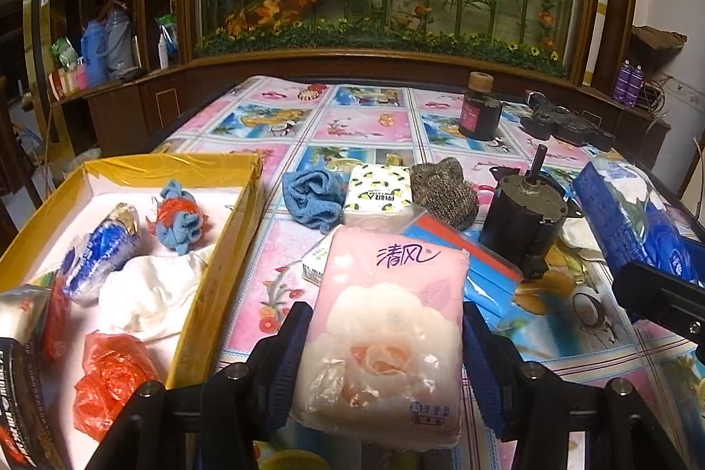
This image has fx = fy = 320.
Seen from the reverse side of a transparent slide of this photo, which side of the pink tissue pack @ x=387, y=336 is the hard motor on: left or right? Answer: Left
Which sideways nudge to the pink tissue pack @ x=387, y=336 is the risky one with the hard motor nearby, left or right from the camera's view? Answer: Right
